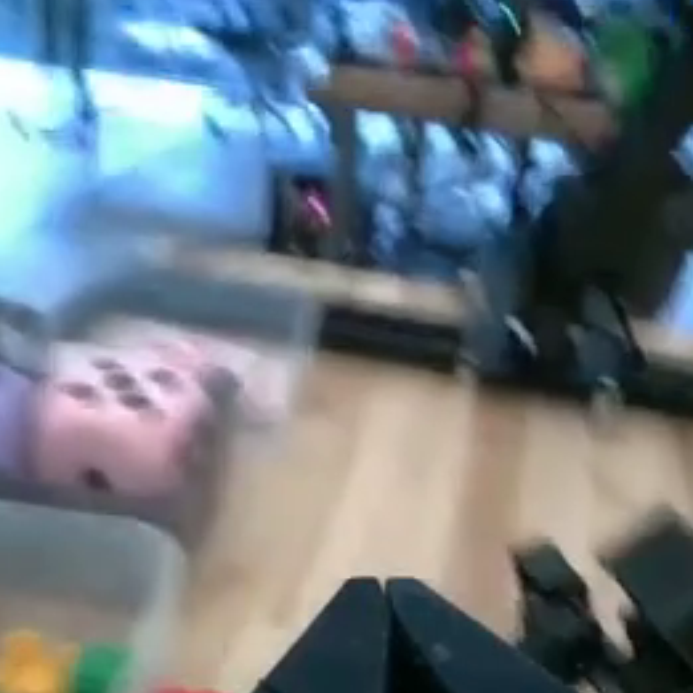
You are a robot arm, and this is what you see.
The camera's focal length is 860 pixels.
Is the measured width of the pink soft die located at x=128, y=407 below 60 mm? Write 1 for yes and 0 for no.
0
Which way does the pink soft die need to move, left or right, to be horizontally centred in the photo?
right
